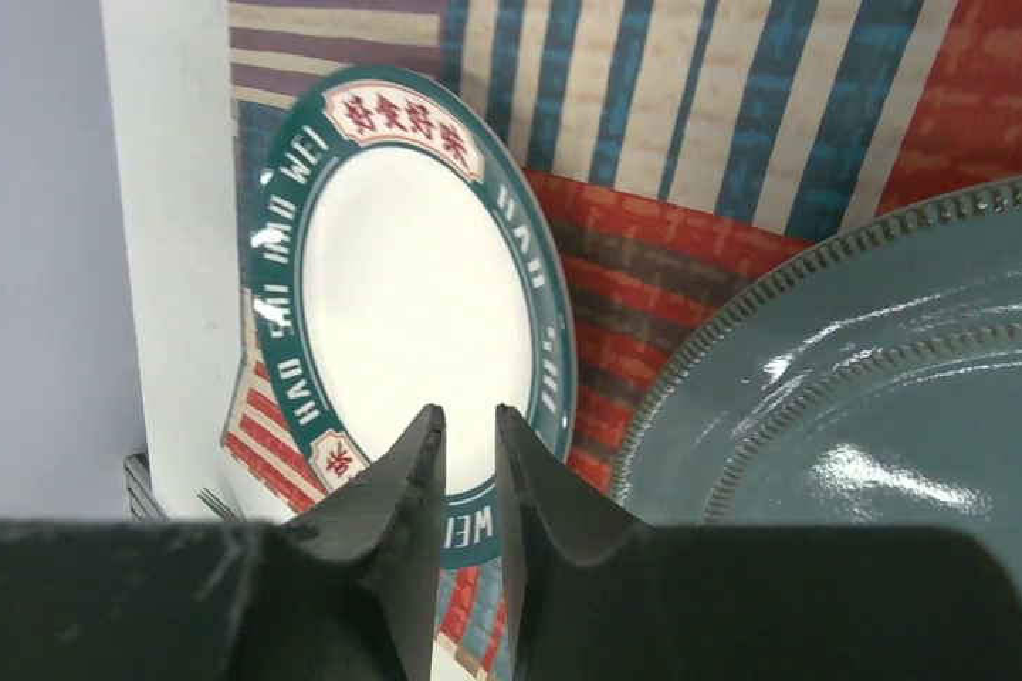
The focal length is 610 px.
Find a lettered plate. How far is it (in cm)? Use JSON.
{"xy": [413, 298], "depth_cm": 25.4}
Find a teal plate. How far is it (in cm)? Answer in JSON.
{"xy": [860, 400], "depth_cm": 14.0}
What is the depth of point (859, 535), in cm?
3.4
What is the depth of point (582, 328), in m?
0.203
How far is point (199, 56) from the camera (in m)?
0.353
